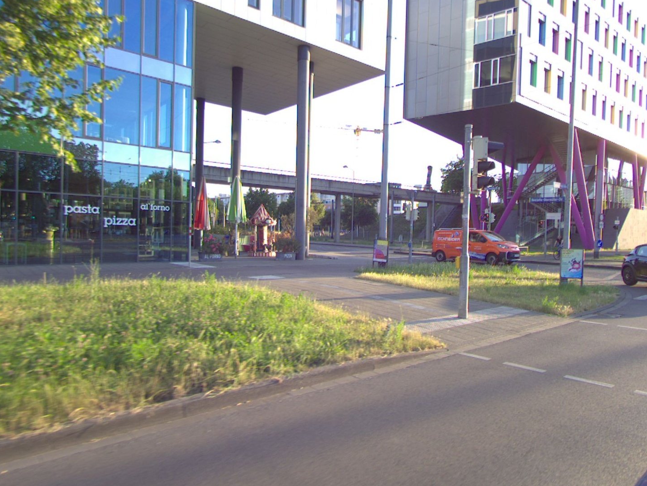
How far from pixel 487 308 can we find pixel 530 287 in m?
3.50

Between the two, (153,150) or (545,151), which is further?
(545,151)

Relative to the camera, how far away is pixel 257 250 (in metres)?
25.6

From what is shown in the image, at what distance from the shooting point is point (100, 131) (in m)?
16.4

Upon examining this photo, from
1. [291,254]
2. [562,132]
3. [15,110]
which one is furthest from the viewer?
[562,132]

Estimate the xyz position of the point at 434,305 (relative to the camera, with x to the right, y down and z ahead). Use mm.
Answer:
(2264, 1213, 9228)

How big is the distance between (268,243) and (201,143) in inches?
456

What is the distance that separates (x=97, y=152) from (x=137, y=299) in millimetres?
11527

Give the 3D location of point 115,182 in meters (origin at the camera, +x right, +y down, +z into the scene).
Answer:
(-8.04, -2.24, 17.01)

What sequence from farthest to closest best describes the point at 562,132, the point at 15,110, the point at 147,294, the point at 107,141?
the point at 562,132
the point at 107,141
the point at 147,294
the point at 15,110

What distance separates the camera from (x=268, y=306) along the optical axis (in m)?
7.35

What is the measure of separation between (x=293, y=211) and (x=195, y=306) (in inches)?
731

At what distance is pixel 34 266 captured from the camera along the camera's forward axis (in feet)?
47.6

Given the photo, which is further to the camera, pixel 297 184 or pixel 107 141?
pixel 297 184

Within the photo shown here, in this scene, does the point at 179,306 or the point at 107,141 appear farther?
the point at 107,141

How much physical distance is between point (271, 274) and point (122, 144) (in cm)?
835

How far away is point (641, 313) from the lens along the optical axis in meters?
9.36

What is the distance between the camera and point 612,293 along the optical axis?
39.3 ft

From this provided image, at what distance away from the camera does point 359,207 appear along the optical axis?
2774 inches

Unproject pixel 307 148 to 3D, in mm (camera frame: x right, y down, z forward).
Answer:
(-923, -5089, 25116)

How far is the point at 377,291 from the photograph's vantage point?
1054cm

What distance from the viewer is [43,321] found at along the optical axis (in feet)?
19.5

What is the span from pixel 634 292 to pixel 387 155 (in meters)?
9.56
